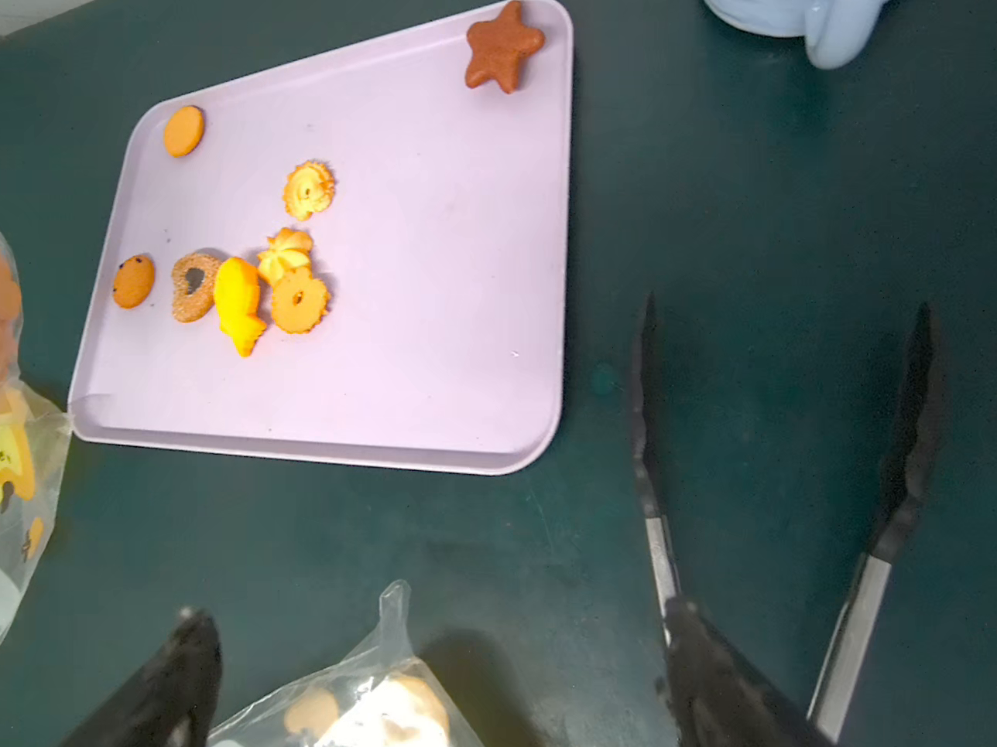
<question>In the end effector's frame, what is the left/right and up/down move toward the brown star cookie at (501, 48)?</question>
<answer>1.4 inches to the right; 3.9 inches up.</answer>
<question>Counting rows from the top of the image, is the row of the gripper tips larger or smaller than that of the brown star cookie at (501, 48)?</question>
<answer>Larger.</answer>
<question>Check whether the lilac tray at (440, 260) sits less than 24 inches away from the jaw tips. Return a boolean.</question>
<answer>True</answer>
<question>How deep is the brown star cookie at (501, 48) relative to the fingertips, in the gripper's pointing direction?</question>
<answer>11.8 inches.</answer>
